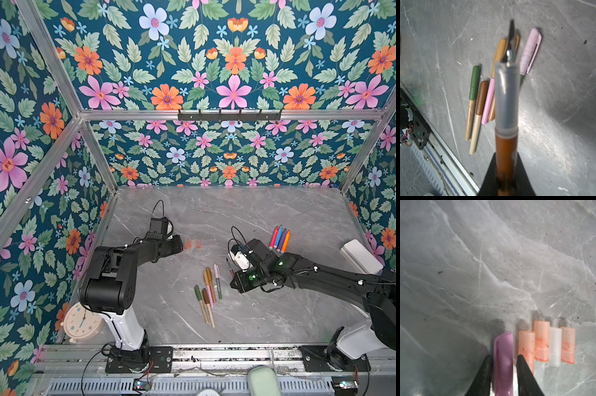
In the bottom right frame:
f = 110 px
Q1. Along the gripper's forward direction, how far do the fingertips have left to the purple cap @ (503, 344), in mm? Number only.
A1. 6

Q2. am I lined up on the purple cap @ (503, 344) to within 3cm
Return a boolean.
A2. True

